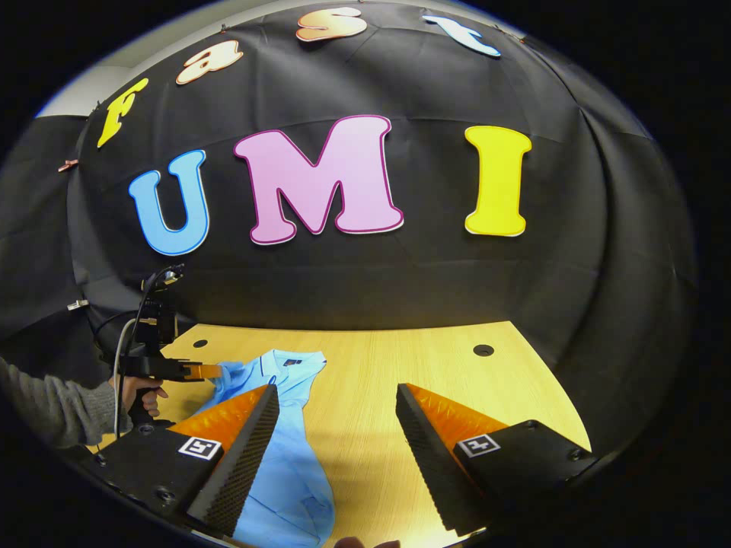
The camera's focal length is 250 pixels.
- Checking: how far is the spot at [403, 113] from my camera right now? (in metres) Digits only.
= 0.426
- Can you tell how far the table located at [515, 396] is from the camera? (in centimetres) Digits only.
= 35.6
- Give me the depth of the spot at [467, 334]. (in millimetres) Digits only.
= 623
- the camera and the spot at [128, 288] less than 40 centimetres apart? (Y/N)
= N
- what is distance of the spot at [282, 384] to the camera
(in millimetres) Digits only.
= 461
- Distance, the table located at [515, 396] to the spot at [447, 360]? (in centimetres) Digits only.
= 20.1
